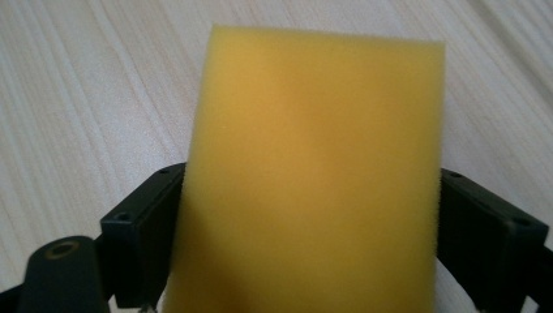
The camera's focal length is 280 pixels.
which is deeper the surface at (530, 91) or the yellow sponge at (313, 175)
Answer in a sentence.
As for the surface at (530, 91) and the yellow sponge at (313, 175), the farther away is the surface at (530, 91).
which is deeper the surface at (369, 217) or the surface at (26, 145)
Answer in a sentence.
As for the surface at (369, 217) and the surface at (26, 145), the farther away is the surface at (26, 145).
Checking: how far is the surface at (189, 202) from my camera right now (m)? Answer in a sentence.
The surface at (189, 202) lies at roughly 0.075 m from the camera.
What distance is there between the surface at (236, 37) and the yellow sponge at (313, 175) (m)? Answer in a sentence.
As the crow flies, the surface at (236, 37) to the yellow sponge at (313, 175) is 0.043 m.
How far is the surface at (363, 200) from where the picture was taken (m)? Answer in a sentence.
In camera coordinates, the surface at (363, 200) has a depth of 0.073 m.
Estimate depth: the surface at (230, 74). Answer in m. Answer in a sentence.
Along the camera's viewing axis, the surface at (230, 74) is 0.077 m out.
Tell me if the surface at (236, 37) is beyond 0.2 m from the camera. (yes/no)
no
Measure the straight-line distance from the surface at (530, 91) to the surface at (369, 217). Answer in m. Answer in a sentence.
The surface at (530, 91) and the surface at (369, 217) are 0.088 m apart.
